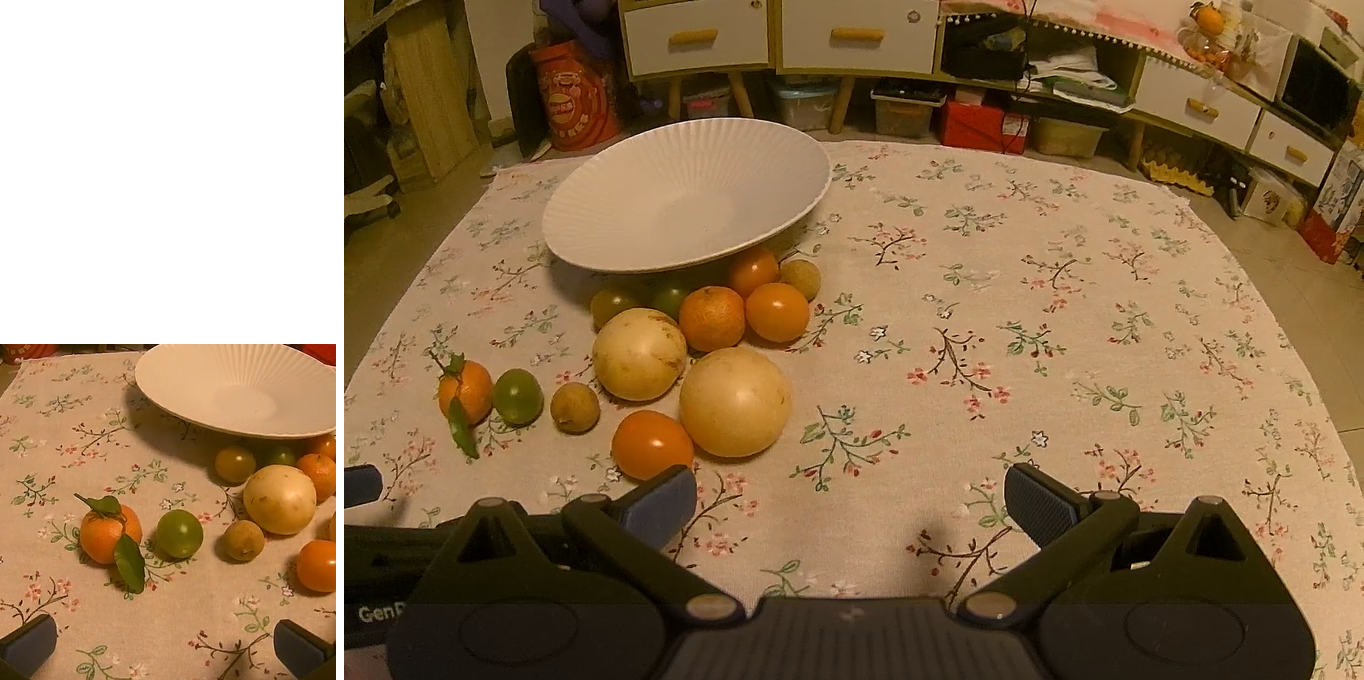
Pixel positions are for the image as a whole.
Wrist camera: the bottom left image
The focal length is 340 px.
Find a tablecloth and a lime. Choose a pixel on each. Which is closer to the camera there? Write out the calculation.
Tablecloth: at (29, 485), depth ≈ 25.7 cm
Lime: at (179, 534), depth ≈ 20.4 cm
Comparison: 20.4 < 25.7
Closer to the camera: lime
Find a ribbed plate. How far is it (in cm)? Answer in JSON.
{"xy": [244, 390], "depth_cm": 33.2}
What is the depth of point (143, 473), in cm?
26.5
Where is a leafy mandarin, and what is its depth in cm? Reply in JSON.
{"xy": [110, 534], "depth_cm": 19.5}
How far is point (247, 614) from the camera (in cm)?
19.3
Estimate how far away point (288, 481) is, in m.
0.209
